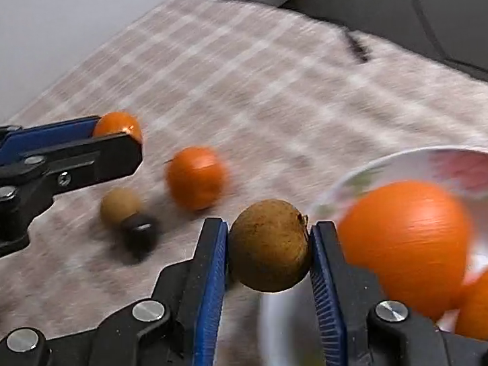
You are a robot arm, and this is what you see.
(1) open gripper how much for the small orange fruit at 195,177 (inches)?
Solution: Around 1.5 inches, I'd say.
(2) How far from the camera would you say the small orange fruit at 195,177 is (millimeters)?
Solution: Depth: 236 millimeters.
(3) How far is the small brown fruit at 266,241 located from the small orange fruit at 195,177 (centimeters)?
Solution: Looks like 13.3 centimeters.
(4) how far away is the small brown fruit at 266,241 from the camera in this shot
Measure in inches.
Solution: Approximately 4.3 inches.
